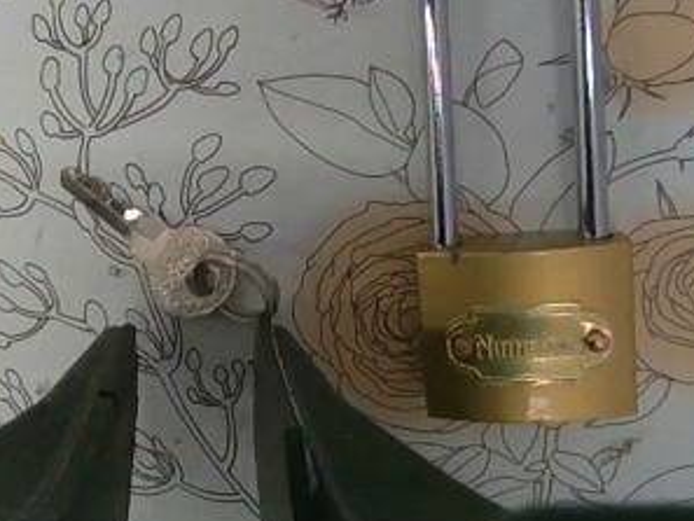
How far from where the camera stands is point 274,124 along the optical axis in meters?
0.146

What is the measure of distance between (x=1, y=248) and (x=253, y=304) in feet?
0.150

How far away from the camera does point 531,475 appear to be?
154mm

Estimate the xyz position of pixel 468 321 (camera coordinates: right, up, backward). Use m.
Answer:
(0.017, -0.009, -0.137)

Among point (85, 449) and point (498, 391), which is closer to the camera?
point (85, 449)

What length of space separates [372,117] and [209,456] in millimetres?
64

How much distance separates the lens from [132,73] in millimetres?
146

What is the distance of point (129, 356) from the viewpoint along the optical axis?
136 mm

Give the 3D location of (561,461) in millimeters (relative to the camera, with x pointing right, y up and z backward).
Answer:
(33, -32, -153)

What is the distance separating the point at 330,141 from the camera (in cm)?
14.5

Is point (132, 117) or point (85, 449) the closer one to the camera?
point (85, 449)

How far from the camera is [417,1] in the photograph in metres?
0.140

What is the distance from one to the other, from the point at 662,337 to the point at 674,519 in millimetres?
116

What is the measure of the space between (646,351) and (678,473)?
0.79 inches

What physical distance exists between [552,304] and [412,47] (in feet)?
0.142

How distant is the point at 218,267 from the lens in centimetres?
15.1

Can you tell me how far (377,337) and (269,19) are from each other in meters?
0.053

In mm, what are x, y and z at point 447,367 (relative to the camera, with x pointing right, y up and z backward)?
(14, -16, -140)

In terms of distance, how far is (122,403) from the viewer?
125 mm

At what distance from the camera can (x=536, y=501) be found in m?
0.155
